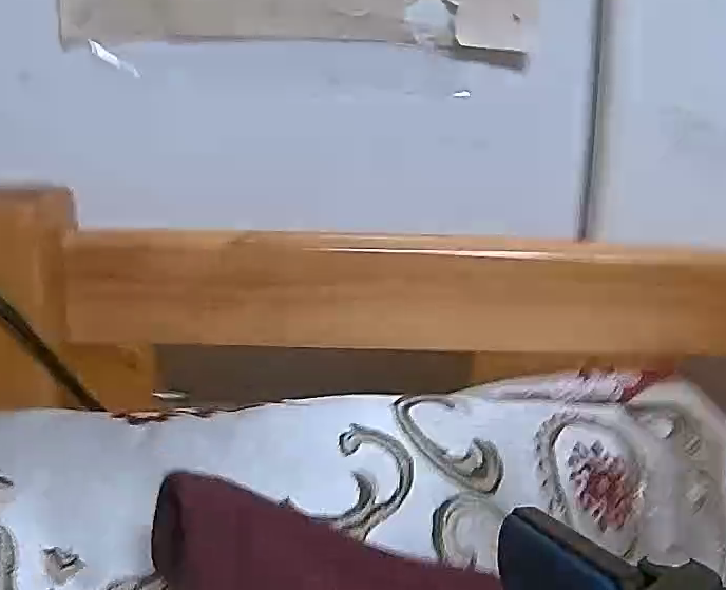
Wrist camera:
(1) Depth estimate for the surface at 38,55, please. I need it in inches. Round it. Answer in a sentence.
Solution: From where the picture was taken, the surface at 38,55 is about 15 inches away.
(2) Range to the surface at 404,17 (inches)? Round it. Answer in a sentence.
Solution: Measured from the camera, the surface at 404,17 is 16 inches away.
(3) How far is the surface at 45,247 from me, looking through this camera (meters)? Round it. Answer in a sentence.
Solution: The camera sees the surface at 45,247 at a depth of 0.35 meters.
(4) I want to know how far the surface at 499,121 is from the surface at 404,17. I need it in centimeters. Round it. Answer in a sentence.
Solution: The surface at 499,121 and the surface at 404,17 are 7 centimeters apart.
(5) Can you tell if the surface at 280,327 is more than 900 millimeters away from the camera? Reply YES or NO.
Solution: NO
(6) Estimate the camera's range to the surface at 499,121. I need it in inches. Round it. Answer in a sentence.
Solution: Measured from the camera, the surface at 499,121 is 16 inches away.
